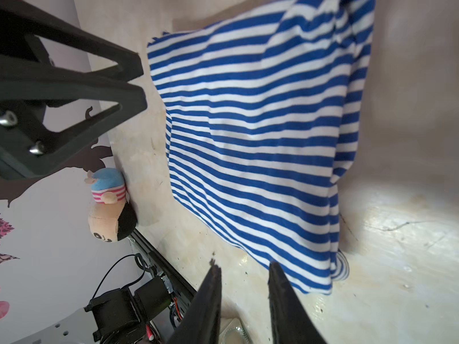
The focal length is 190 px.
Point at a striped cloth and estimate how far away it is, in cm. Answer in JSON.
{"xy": [258, 80], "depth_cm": 12.2}
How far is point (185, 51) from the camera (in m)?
0.16
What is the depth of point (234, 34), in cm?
12.5
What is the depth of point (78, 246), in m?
0.56
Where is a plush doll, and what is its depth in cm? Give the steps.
Position in the image: (112, 218)
Endpoints: (103, 168), (116, 240)
Size in the image = sqrt((116 - 103)^2 + (240 - 168)^2) = 73 px
Actual size: about 17.1 cm
Depth = focal length * actual size / size in the image = 190 * 17.1 / 73 = 44.5 cm
